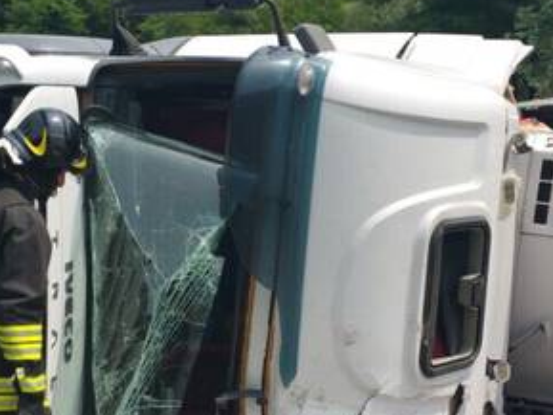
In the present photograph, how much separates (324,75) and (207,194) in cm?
66

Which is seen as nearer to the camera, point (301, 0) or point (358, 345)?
point (358, 345)

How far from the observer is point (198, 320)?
480 cm

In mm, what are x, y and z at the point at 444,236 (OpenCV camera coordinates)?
(725, 126, 5233)

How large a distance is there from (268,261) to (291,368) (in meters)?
0.45

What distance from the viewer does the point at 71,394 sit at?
449 centimetres

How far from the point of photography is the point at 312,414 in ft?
16.1

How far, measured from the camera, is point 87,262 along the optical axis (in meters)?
4.60

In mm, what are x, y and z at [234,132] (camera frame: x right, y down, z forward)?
(-166, -292, 4688)

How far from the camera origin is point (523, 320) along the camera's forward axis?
6444 mm

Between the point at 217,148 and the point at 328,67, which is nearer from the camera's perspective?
the point at 328,67

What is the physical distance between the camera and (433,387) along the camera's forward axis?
17.2ft

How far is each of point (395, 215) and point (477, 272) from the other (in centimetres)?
71

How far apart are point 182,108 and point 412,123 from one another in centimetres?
134

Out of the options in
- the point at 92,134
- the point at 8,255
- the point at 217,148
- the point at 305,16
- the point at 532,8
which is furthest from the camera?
the point at 305,16

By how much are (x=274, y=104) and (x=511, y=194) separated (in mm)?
1611

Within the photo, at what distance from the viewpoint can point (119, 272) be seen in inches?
185

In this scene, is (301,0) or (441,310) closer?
(441,310)

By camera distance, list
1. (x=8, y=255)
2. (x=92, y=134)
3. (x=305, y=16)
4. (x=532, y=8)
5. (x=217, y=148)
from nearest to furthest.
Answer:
1. (x=8, y=255)
2. (x=92, y=134)
3. (x=217, y=148)
4. (x=532, y=8)
5. (x=305, y=16)

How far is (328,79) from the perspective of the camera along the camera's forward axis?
15.6 feet

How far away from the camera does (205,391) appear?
5538mm

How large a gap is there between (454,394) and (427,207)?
994mm

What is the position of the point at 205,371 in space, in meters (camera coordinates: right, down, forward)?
(-0.33, 0.77, 5.54)
